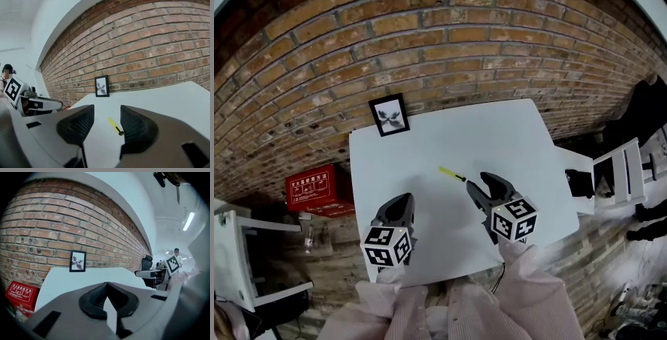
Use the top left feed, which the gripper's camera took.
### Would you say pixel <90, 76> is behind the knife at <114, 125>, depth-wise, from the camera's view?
yes

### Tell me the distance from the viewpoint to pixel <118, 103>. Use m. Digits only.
0.333

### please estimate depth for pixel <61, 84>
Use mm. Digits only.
823

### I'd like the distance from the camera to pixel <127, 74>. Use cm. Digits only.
38.5

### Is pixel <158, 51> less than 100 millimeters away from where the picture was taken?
no

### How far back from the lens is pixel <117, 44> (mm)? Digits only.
343

